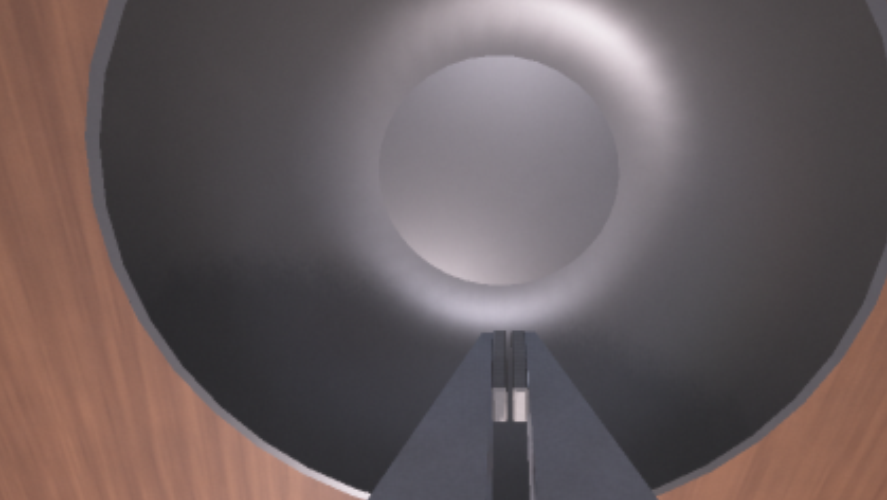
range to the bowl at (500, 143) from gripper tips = 77 millimetres
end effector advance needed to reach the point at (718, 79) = 60 millimetres
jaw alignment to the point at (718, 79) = right: 54 millimetres, then up: 40 millimetres
